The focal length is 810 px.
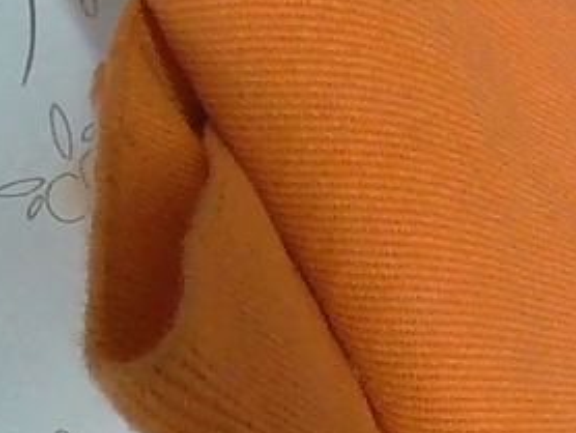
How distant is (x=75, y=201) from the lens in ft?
0.56

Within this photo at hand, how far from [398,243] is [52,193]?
2.86 inches

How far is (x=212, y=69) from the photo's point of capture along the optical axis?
0.15m

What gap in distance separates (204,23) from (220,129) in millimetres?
18

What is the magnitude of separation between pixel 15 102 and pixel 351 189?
0.237 ft

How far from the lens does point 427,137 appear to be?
5.89 inches

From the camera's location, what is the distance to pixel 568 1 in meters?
0.19

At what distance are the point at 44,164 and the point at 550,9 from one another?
0.11 metres

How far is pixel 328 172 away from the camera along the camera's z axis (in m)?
0.14

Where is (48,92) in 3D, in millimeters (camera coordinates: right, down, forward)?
(-48, -25, 169)

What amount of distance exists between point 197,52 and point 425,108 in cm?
4.2

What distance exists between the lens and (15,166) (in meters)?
0.17

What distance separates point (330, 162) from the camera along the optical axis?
5.60 inches

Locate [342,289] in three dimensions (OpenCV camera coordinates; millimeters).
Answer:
(10, 13, 141)

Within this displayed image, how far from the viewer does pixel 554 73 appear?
0.587 ft

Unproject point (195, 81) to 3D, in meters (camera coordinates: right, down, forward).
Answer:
(-0.016, -0.024, 0.150)

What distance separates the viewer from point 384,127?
145mm
